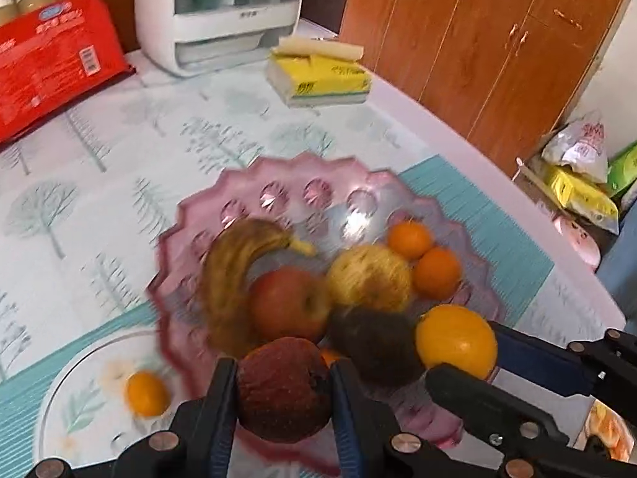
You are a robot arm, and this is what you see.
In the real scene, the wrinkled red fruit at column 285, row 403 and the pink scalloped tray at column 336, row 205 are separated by 28.0 cm, point to point.
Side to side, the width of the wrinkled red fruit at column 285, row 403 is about 2.5 cm.
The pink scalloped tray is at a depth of 35.5 cm.
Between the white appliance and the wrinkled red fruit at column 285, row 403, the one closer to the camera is the wrinkled red fruit.
